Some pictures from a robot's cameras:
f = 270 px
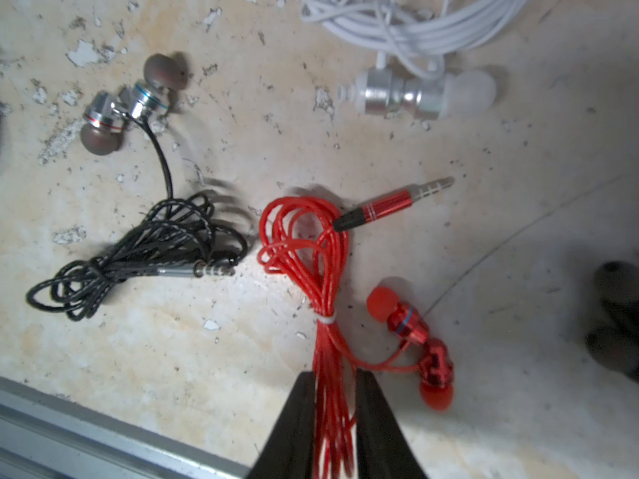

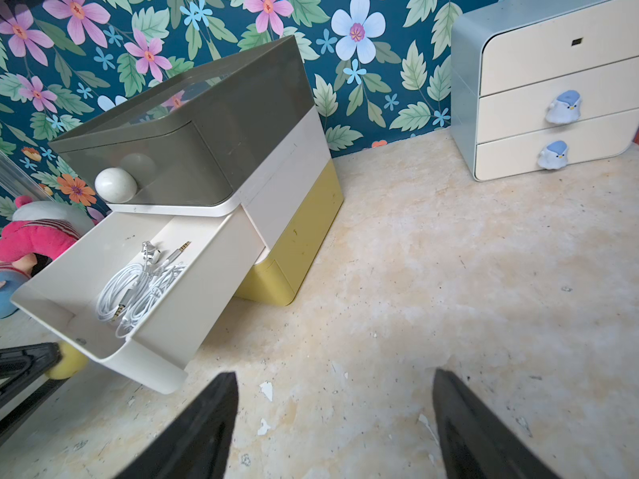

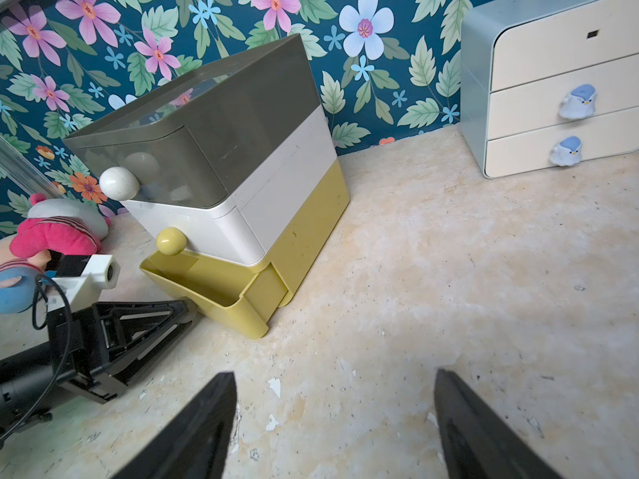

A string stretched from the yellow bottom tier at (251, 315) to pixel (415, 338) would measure 16 centimetres.
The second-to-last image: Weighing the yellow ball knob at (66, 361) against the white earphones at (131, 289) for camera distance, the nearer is the yellow ball knob.
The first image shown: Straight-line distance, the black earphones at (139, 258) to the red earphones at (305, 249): 7 centimetres.
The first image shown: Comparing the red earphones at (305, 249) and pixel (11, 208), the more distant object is pixel (11, 208).
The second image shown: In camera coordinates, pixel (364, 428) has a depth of 21 centimetres.
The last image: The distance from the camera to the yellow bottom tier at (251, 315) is 28 centimetres.
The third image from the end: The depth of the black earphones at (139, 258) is 11 centimetres.
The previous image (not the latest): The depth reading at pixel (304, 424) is 23 centimetres.
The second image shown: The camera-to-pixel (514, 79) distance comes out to 28 centimetres.
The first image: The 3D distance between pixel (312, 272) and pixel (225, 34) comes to 9 centimetres.
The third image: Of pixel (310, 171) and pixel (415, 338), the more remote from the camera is pixel (310, 171).
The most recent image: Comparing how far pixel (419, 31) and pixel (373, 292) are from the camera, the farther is pixel (419, 31).
